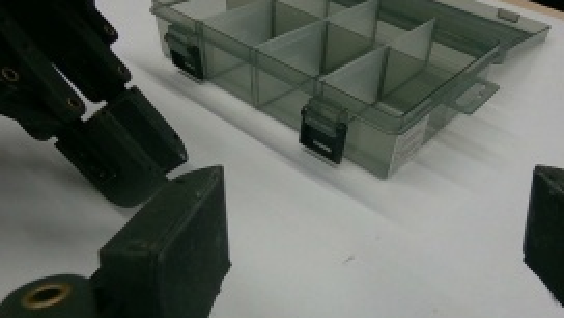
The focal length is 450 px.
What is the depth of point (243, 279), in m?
0.185
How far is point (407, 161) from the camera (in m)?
0.255
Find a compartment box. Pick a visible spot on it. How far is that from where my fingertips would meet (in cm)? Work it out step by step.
Where the fingertips would meet: pixel (375, 192), depth ≈ 11.2 cm
Compartment box: pixel (353, 77), depth ≈ 25.8 cm
Ahead = object depth − fingertip depth = 25.8 − 11.2 = 14.6 cm
Right of the fingertips ≈ -0.1 cm
Down from the fingertips ≈ -5.7 cm
Total distance = √(ahead² + right² + down²) = √(14.6² + (-0.1)² + (-5.7)²) = 15.7 cm
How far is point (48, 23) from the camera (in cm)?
18.0
